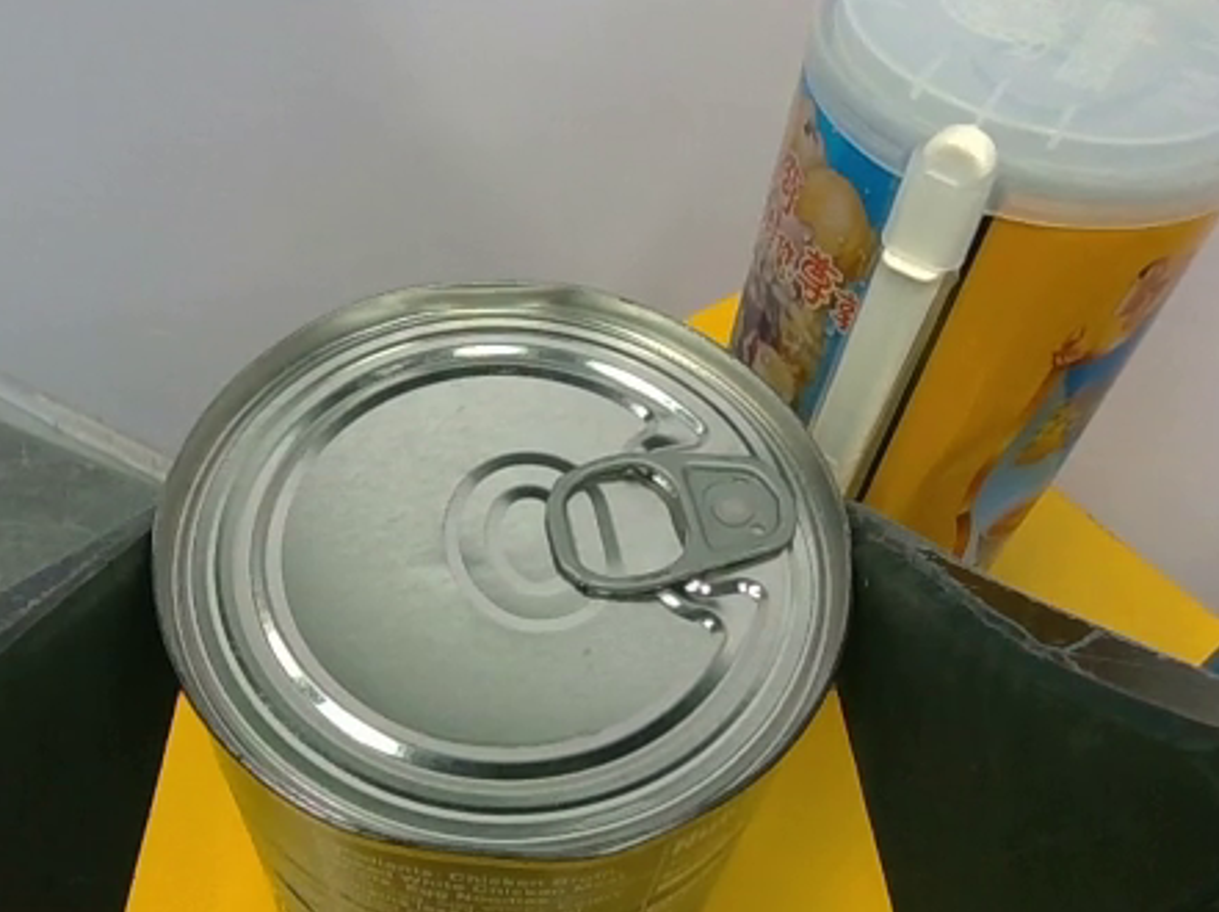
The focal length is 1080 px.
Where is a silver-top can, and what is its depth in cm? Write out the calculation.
Pixel: (501, 548)
Edges: (231, 777), (842, 517)
Size in pixels = sqrt((842 - 231)^2 + (777 - 517)^2) = 664 px
True size: about 7.2 cm
Distance = focal length * true size / size in pixels = 1080 * 7.2 / 664 = 11.7 cm
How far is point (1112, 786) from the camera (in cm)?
7.7
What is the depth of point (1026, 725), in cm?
8.9
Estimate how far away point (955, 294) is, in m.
0.154
